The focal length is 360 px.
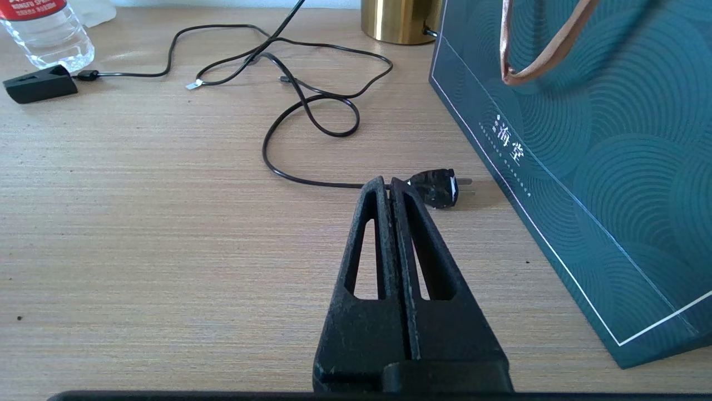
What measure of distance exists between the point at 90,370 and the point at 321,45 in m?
0.420

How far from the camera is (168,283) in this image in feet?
0.826

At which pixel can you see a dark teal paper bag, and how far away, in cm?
[601, 167], 20.4 cm

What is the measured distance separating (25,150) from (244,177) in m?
0.222

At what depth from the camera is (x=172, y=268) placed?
259 millimetres

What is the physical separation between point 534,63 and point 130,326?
28.9 centimetres

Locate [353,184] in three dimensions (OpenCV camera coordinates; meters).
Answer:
(-0.003, -0.014, 0.309)

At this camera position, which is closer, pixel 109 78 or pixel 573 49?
pixel 573 49

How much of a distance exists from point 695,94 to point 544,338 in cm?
15.3

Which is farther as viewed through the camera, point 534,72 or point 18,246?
point 18,246

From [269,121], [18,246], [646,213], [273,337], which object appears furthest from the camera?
[269,121]

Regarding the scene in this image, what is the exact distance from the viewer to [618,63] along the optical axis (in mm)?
181

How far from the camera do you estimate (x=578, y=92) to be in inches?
8.21

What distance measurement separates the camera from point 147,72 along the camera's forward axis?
44.0 centimetres

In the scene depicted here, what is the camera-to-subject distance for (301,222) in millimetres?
286

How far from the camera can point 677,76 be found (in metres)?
0.157

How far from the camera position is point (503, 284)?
9.85 inches

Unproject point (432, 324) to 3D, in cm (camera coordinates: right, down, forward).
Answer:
(1.5, 2.5, 7.3)
